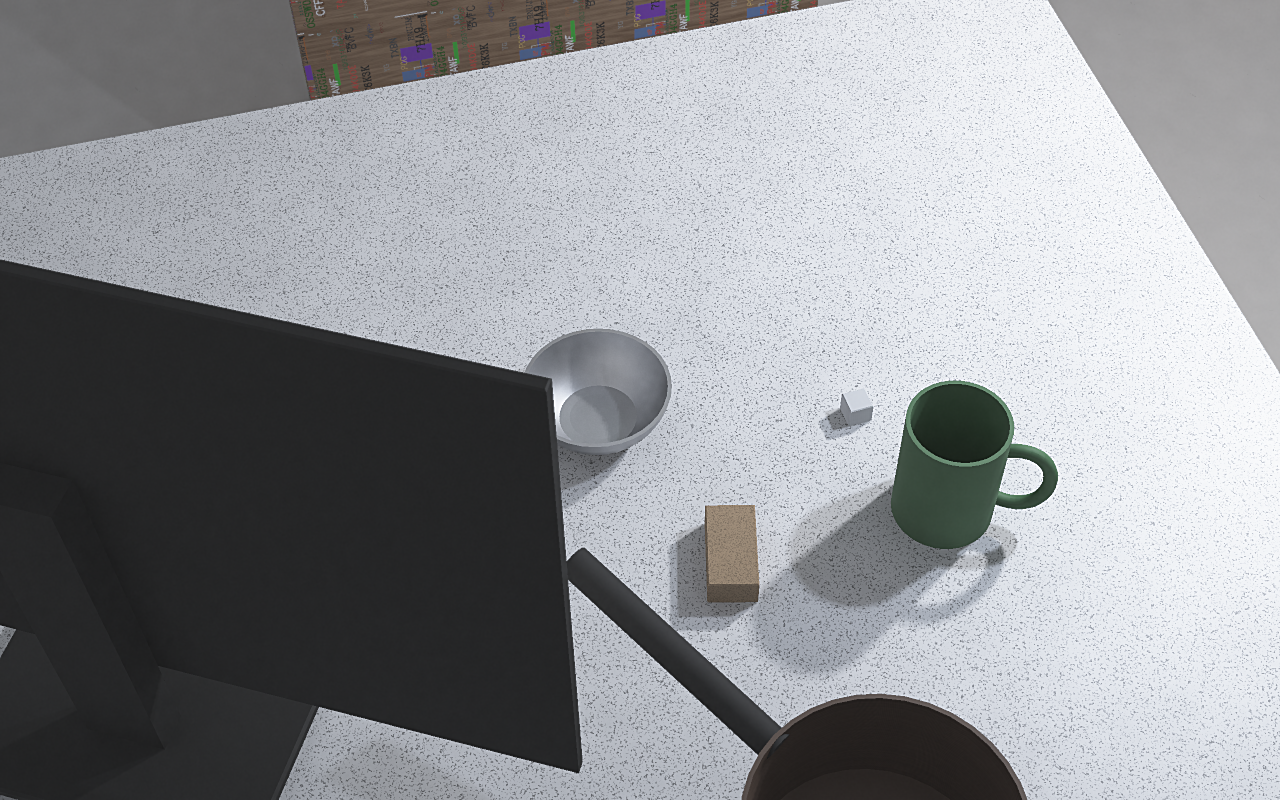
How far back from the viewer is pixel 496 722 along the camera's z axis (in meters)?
1.046

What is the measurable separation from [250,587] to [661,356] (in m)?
0.414

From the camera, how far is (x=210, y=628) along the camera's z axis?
105.4 cm

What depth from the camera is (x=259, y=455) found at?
0.882m

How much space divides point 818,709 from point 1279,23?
7.093ft

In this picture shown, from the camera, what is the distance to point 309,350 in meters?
0.799

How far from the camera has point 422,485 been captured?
86.2 cm

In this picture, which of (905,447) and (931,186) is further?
(931,186)

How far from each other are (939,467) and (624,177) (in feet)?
1.421

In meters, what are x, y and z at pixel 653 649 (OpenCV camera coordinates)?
(0.008, 0.152, 1.085)

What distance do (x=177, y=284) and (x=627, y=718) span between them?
0.527 meters

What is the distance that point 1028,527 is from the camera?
126.3 cm

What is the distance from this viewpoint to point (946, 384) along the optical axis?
1.215 metres

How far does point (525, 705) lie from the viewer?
1.018 metres

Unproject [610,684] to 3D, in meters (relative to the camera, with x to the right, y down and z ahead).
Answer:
(-0.020, 0.191, 1.189)

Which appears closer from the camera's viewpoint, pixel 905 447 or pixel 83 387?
pixel 83 387

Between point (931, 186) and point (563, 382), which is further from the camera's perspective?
point (931, 186)
